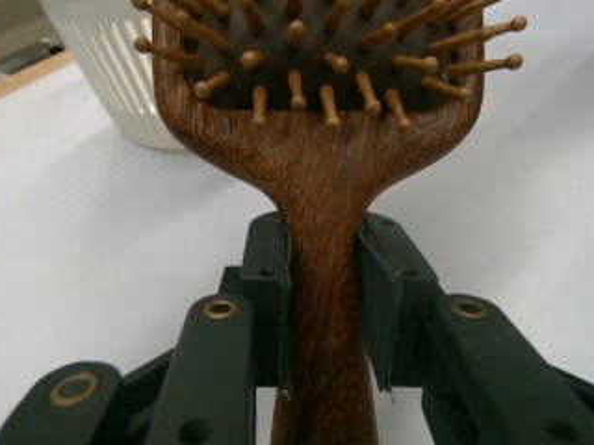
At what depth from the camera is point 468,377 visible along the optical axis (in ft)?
0.171

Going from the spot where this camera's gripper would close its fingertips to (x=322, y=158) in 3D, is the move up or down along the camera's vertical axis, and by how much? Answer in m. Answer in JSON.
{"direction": "up", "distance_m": 0.020}

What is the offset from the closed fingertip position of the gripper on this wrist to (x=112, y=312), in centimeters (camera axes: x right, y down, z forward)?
(-8.8, 3.3, 6.4)

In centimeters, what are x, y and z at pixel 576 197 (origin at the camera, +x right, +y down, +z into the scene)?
(12.9, -1.2, 19.0)

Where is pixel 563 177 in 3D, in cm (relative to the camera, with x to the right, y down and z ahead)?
(12.9, -2.2, 19.9)

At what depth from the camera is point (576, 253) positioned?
0.560ft

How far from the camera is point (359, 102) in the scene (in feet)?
0.270

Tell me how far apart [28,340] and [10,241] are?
7.1 centimetres

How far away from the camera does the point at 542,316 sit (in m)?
0.155

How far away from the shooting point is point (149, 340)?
0.166m

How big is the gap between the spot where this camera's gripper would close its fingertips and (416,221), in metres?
0.093

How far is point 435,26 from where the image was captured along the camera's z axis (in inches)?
3.47

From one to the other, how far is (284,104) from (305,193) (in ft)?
0.060

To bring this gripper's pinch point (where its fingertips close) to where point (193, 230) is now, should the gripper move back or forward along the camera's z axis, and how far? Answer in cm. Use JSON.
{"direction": "forward", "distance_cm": 9.1}

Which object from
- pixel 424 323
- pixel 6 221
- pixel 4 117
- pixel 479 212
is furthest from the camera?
pixel 4 117

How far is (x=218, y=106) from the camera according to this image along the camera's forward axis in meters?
0.079

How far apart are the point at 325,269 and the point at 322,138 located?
0.027 metres

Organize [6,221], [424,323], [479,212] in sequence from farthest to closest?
[6,221]
[479,212]
[424,323]

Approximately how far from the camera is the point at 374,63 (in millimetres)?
81

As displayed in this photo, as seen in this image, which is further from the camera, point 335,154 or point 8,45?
point 8,45

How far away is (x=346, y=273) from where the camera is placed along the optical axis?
8.3cm

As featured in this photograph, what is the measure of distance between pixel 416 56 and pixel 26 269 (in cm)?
20.9

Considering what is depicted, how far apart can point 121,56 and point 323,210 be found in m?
0.170

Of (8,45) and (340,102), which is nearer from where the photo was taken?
(340,102)

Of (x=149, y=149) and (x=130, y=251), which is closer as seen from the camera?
(x=130, y=251)

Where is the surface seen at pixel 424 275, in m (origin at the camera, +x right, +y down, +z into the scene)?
(0.021, 0.009, 0.068)

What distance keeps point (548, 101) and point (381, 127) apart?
20.9 centimetres
